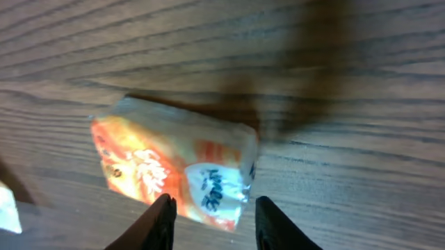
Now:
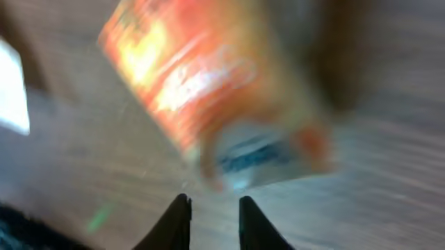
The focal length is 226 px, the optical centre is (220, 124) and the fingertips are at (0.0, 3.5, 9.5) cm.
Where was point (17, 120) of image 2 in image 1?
[11, 228]
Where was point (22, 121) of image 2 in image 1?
[16, 228]
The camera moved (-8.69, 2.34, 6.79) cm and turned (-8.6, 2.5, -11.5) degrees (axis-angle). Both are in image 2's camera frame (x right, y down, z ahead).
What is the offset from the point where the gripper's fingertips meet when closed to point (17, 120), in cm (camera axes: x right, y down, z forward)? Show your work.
Match in image 1: (11, 228)
Lens distortion: small
With the camera's turn undone = (11, 228) rotated by (8.6, -2.5, 11.5) degrees = (-12, 149)
Shift in x = -12 - 17 = -29 px
Pixels from centre = -12 - 220 = -232 px
Depth = (focal length * move right - pixels from centre * move ahead) / shift = (226 * (-8.69) - (-232) * 6.79) / (-29) = (-1963.94 - (-1575.28)) / (-29) = -388.66 / (-29) = 13.4 cm
Right of the camera = (x - centre x) * depth / focal length = (17 - 220) * 13.4 / 226 = -12.0 cm
Down from the camera = (y - centre y) * depth / focal length = (120 - 124) * 13.4 / 226 = -0.2 cm
From the fingertips = (right, down, depth) - fingertips = (-12.0, -0.2, 13.4) - (0.0, 3.5, 9.5) = (-12.0, -3.7, 3.9) cm
Between the fingers? no
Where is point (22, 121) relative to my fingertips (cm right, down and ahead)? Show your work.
Match in image 1: (16, 228)
Lens distortion: small
With the camera's turn undone = (16, 228) rotated by (8.6, -2.5, 11.5) degrees = (-7, 150)
Shift in x = -7 - 22 = -29 px
Pixels from centre = -7 - 220 = -227 px
Depth = (focal length * move right - pixels from centre * move ahead) / shift = (226 * (-8.69) - (-227) * 6.79) / (-29) = (-1963.94 - (-1541.33)) / (-29) = -422.61 / (-29) = 14.6 cm
Right of the camera ~ -13.0 cm
Down from the camera ~ -0.1 cm
From the fingertips = (right, down, depth) - fingertips = (-13.0, -0.1, 14.6) - (0.0, 3.5, 9.5) = (-13.0, -3.6, 5.1) cm
Between the fingers? no
